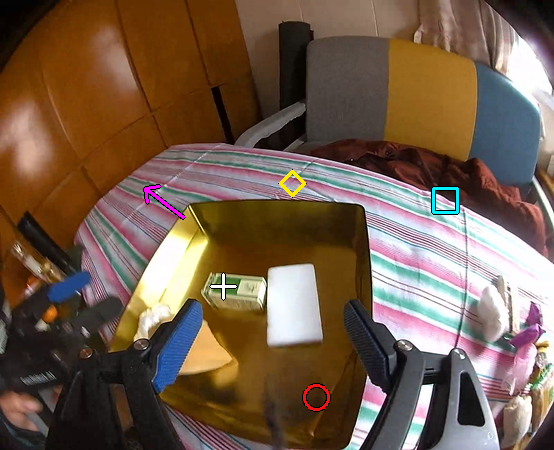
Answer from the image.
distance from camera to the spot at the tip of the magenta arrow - 53.6 cm
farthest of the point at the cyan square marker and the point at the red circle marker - the point at the cyan square marker
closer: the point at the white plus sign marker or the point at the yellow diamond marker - the point at the white plus sign marker
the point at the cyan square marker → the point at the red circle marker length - 40.4 cm
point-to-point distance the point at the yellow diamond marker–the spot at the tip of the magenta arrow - 43.8 cm
